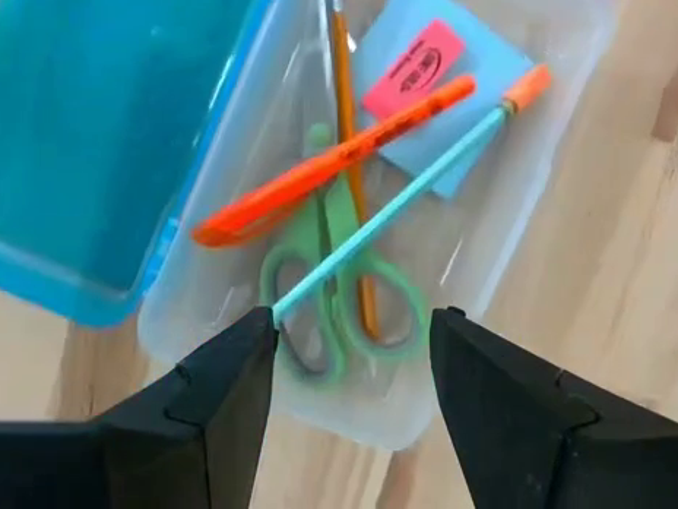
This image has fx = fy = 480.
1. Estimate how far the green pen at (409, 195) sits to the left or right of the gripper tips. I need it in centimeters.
Right by 3.0 centimeters
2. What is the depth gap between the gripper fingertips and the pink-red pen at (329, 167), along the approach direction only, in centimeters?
10.4 centimeters
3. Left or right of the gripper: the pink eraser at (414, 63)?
Right
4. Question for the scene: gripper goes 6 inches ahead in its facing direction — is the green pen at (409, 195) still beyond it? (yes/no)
No
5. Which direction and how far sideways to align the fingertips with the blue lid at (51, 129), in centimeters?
Left by 13.6 centimeters
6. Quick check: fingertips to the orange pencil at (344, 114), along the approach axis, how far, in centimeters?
12.4 centimeters
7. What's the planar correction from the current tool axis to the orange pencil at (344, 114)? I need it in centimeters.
Right by 0.1 centimeters / up by 4.0 centimeters
